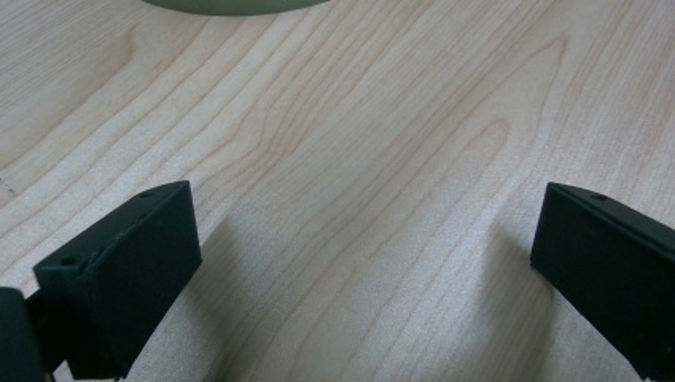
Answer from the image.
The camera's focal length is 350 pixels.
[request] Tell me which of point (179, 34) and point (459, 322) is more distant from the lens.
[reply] Point (179, 34).
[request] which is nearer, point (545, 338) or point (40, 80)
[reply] Point (545, 338).
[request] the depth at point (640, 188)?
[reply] About 10.5cm.
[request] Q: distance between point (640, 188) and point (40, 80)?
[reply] About 20.3cm.
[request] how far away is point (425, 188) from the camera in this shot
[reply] About 10.5cm.
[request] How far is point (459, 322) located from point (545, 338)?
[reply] About 2.2cm.
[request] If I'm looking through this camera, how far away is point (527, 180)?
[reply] About 10.6cm.
